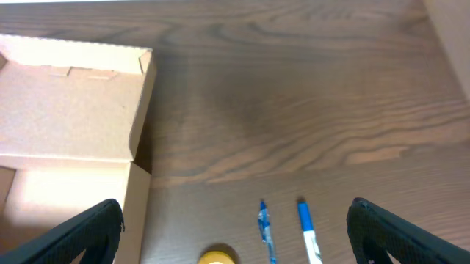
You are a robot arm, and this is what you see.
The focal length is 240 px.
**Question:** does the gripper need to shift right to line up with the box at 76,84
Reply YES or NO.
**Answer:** NO

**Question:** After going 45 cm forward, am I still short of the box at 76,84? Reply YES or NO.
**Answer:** NO

